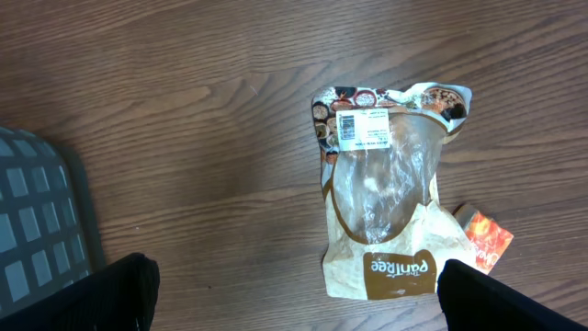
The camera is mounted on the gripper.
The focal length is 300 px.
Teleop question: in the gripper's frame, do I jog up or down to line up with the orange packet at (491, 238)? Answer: down
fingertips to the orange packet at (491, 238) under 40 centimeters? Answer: yes
